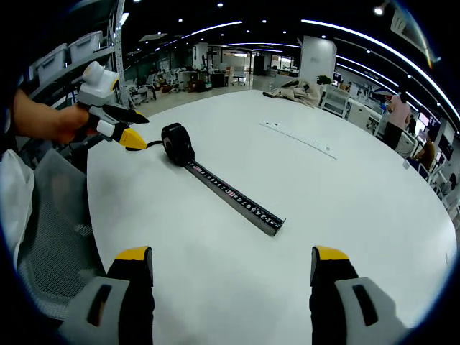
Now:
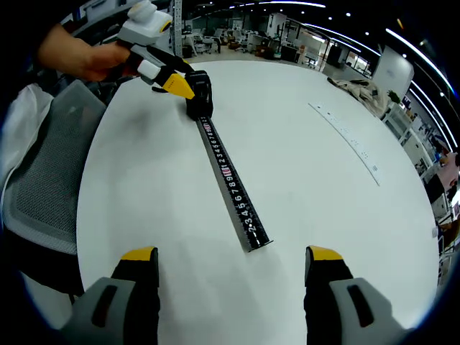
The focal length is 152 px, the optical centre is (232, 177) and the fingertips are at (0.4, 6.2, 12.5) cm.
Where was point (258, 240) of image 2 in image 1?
[276, 224]
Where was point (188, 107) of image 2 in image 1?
[170, 156]
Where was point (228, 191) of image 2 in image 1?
[240, 205]
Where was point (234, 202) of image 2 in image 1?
[248, 209]
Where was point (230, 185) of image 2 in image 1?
[238, 201]
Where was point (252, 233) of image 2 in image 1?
[270, 222]
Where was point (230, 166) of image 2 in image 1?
[230, 189]
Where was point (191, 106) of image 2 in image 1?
[177, 155]
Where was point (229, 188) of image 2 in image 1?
[240, 202]
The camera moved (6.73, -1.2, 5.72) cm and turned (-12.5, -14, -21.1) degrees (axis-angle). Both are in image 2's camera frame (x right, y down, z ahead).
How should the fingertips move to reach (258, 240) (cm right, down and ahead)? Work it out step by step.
In image 1: (276, 224)
Lens distortion: small
With the camera's turn undone = (276, 224) rotated by (12.5, 14, 21.1) degrees = (300, 212)
Parallax in x = 300 - 258 = 42 px
Pixels from centre = 300 - 232 = 68 px
Depth = (focal length * move right - pixels from centre * move ahead) / parallax = (152 * 6.73 - 68 * 5.72) / 42 = (1022.96 - 388.96) / 42 = 634 / 42 = 15.1 cm
Right of the camera ~ 2.8 cm
Down from the camera ~ 6.6 cm
From the fingertips = (right, down, depth) - fingertips = (2.8, 6.6, 15.1) - (0.4, 6.2, 12.5) = (2.4, 0.4, 2.6) cm
Would the fingertips close on that exact spot? no
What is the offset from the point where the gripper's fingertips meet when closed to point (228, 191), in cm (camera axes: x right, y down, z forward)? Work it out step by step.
In image 1: (240, 205)
Lens distortion: small
With the camera's turn undone = (240, 205) rotated by (12.5, 14, 21.1) degrees = (272, 180)
Parallax in x = 272 - 228 = 44 px
Pixels from centre = 272 - 232 = 40 px
Depth = (focal length * move right - pixels from centre * move ahead) / parallax = (152 * 6.73 - 40 * 5.72) / 44 = (1022.96 - 228.8) / 44 = 794.16 / 44 = 18.0 cm
Right of the camera = (x - centre x) * depth / focal length = (228 - 232) * 18.0 / 152 = -0.5 cm
Down from the camera = (y - centre y) * depth / focal length = (191 - 177) * 18.0 / 152 = 1.7 cm
From the fingertips = (right, down, depth) - fingertips = (-0.5, 1.7, 18.0) - (0.4, 6.2, 12.5) = (-0.9, -4.5, 5.5) cm
Would the fingertips close on that exact spot? no
